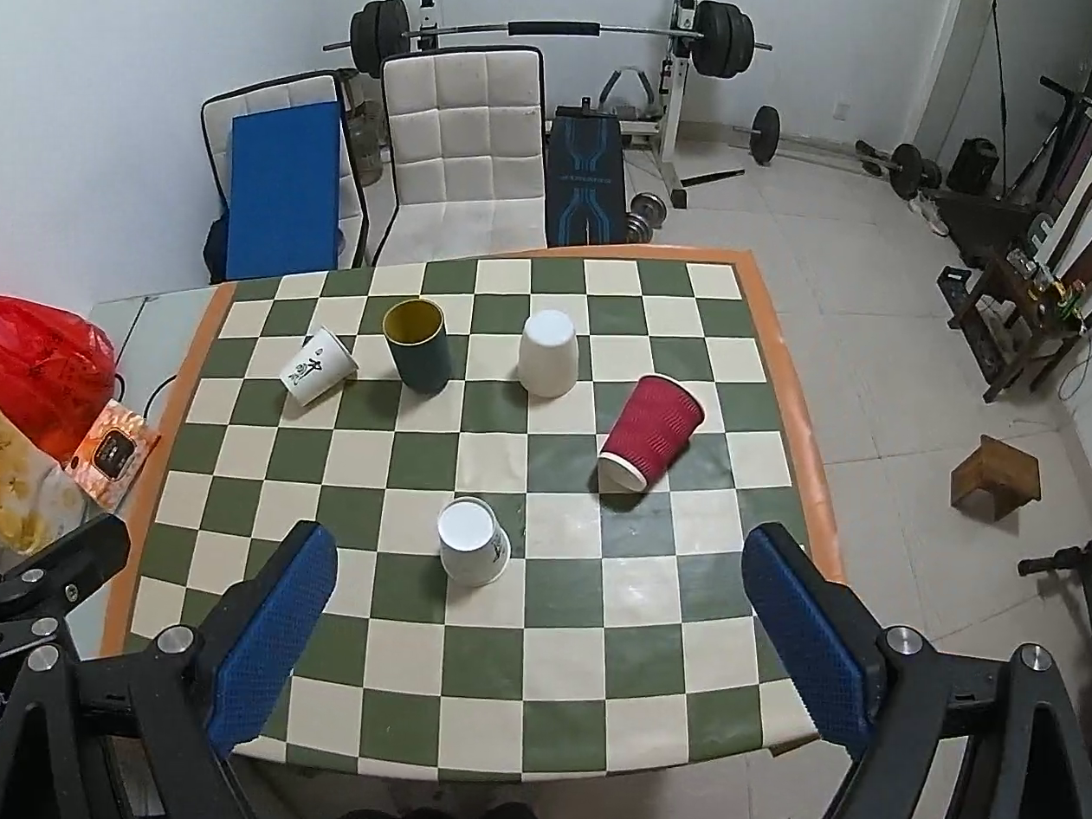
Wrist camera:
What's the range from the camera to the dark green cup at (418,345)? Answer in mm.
It's about 562 mm away.

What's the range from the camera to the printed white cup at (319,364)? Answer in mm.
It's about 593 mm away.

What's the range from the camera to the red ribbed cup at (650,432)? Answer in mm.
It's about 534 mm away.

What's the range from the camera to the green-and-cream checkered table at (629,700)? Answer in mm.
It's about 439 mm away.

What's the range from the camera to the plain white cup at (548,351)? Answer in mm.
It's about 581 mm away.

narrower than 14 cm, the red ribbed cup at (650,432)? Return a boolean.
true

